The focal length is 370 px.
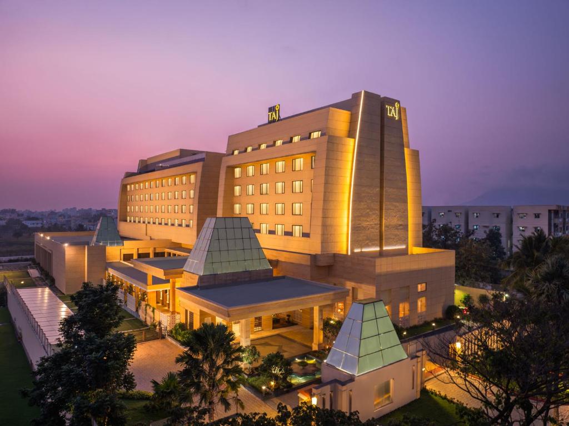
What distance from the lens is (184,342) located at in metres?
18.8

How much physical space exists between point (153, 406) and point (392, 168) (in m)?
34.1

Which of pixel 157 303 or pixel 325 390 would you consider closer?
pixel 325 390

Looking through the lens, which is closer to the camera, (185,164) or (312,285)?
(312,285)

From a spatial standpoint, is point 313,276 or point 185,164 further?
point 185,164

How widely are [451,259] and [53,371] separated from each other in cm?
3932

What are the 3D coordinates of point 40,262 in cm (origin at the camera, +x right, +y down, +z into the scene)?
(-5236, 1060, 7875)

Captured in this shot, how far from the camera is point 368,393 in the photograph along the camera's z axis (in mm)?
20906

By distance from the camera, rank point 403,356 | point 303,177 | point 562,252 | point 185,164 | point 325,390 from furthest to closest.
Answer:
point 185,164
point 303,177
point 562,252
point 403,356
point 325,390

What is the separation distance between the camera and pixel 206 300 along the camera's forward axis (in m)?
29.8

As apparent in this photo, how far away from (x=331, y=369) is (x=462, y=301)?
31.5 m

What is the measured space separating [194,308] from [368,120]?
89.5ft

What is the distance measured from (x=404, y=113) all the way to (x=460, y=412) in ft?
128

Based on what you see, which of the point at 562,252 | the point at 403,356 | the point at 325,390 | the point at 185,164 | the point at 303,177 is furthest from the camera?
the point at 185,164

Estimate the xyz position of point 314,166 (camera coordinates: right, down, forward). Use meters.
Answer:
(3.34, -5.15, 40.50)

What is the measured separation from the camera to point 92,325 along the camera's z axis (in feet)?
77.3

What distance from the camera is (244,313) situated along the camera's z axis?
1094 inches

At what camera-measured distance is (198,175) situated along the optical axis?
58406 mm

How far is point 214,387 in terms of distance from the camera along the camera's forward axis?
1802cm

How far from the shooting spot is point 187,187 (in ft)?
206

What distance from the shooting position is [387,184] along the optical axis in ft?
140

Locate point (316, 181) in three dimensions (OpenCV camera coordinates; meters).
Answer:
(3.49, -3.46, 40.16)

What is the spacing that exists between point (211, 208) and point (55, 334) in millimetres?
30479
